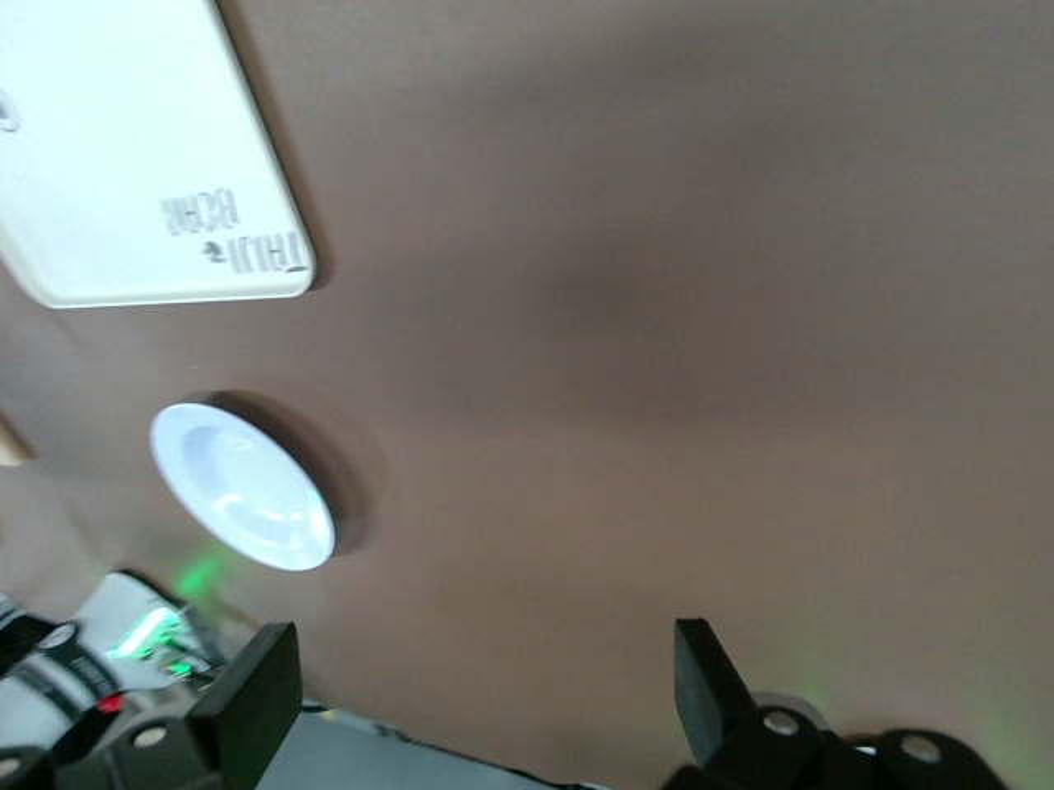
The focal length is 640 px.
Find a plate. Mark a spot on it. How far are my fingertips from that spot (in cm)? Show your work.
Where the fingertips would meet: pixel (488, 629), depth ~ 16.4 cm
Plate: pixel (239, 484), depth ~ 69.2 cm
Ahead = object depth - fingertip depth = 69.2 - 16.4 = 52.8 cm
Right of the fingertips ~ -30.7 cm
Down from the fingertips ~ 3.5 cm
Total distance = sqrt(ahead**2 + right**2 + down**2) = sqrt(52.8**2 + (-30.7)**2 + 3.5**2) = 61.2 cm
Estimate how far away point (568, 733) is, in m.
0.74
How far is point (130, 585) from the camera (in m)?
0.98
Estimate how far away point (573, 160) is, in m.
0.36
